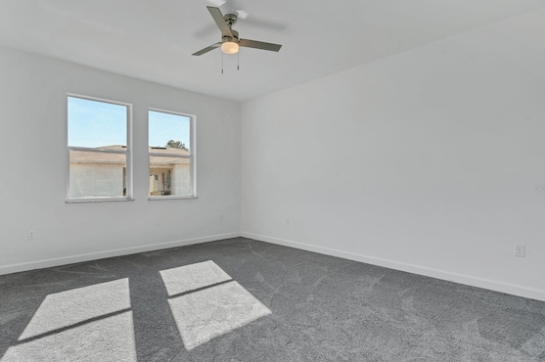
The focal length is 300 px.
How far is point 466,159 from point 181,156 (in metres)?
4.23

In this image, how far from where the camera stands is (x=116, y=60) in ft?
12.9

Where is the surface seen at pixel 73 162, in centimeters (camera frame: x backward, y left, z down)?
(-407, 278, -25)

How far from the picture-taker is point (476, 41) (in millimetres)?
3377

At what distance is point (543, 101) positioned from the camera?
3.04m

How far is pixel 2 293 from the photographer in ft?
9.42

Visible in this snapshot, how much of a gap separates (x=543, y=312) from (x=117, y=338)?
11.5 ft

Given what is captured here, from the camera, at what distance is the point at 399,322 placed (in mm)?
2460

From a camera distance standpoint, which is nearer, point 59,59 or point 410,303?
point 410,303

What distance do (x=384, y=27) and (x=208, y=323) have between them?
3.37 meters

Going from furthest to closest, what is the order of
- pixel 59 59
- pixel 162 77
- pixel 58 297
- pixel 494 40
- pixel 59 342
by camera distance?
pixel 162 77
pixel 59 59
pixel 494 40
pixel 58 297
pixel 59 342

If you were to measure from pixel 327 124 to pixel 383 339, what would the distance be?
3.28m

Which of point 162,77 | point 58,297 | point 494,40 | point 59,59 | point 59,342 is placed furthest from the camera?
point 162,77

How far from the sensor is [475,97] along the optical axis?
340cm

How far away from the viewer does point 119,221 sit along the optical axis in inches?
176

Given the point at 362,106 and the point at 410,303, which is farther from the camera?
the point at 362,106

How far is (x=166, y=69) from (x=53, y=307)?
3274 mm

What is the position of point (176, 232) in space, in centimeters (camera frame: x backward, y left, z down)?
(-517, 169, 90)

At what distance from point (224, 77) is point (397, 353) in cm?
415

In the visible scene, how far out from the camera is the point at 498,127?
10.7 feet

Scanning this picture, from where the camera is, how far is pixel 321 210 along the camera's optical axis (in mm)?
4813

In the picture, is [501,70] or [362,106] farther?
[362,106]

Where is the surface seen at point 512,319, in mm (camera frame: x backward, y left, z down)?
(-2560, -1962, 1140)
